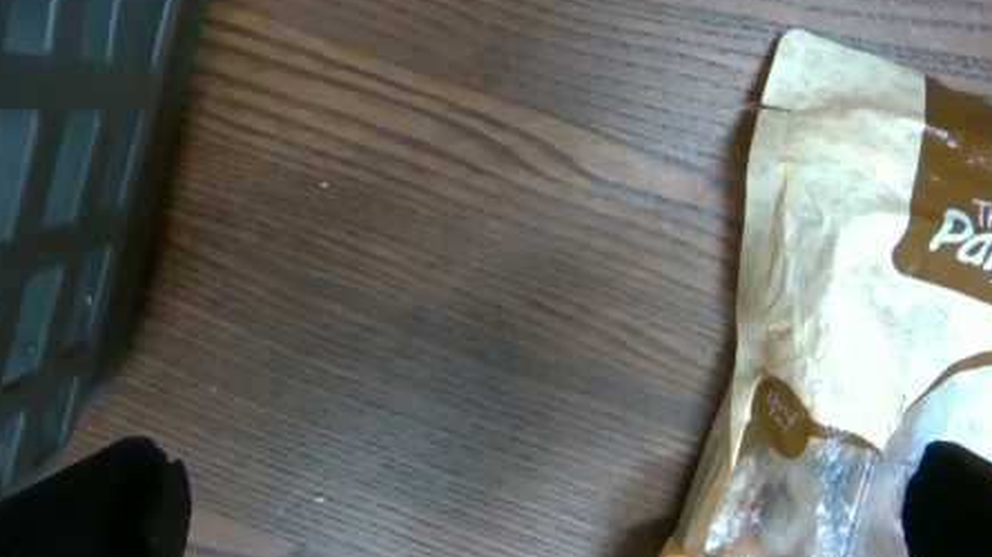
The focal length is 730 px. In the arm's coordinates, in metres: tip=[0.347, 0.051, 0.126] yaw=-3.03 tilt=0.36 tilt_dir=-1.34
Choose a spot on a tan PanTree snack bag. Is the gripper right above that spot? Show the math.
Tan PanTree snack bag: at (988, 279)
Going straight down, the gripper lands at: (536, 291)
Offset right in the image ≈ 0.123 m
Offset up in the image ≈ 0.011 m
Image right, in the arm's axes = (cos(yaw), sin(yaw)) = (cos(-3.03), sin(-3.03)) = (-0.994, -0.111)
Image up, in the arm's axes = (-sin(yaw), cos(yaw)) = (0.111, -0.994)
Move = offset right · image right + offset up · image up = 0.123 · (-0.994, -0.111) + 0.011 · (0.111, -0.994) = (-0.121, -0.025) m
New position = tip + move = (0.347, 0.051) + (-0.121, -0.025) = (0.226, 0.026) m
Distance to move = √((-0.121)² + (-0.025)²) = 0.124 m
Lined up (within 0.02 m)? 0.124 ≥ 0.02, so no
